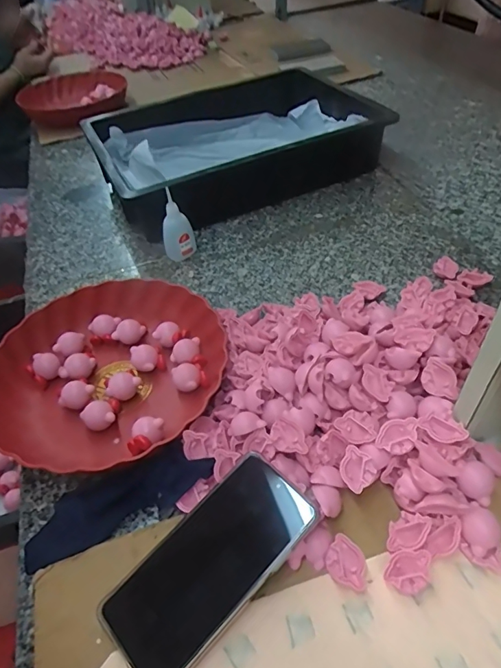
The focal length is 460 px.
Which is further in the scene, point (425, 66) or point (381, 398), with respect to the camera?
point (425, 66)

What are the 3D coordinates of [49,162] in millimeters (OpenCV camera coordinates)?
(-376, -322, 854)

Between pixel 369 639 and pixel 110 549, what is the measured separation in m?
0.206

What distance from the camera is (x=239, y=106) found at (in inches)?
34.81

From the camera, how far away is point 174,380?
0.465m

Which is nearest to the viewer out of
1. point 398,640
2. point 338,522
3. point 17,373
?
point 398,640

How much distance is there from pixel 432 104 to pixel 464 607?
2.962ft

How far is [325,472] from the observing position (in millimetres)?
377

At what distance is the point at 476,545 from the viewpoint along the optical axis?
0.334 meters

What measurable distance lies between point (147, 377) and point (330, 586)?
0.274m

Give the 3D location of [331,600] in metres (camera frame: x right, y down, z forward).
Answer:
(0.059, 0.195, 0.333)

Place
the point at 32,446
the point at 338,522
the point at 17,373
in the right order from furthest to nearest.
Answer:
1. the point at 17,373
2. the point at 32,446
3. the point at 338,522

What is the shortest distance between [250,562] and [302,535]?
4.2cm

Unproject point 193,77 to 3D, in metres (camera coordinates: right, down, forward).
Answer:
(-0.140, -0.627, 1.118)

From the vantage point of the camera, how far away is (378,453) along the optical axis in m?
0.374

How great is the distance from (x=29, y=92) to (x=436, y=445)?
3.215 ft

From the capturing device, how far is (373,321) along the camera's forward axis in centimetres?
47.8

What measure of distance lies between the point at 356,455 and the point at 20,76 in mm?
1172

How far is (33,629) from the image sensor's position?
335 mm

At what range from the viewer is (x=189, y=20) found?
121.4 centimetres

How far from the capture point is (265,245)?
25.26 inches

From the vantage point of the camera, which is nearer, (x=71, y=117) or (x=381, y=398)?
(x=381, y=398)

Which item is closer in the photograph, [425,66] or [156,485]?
[156,485]
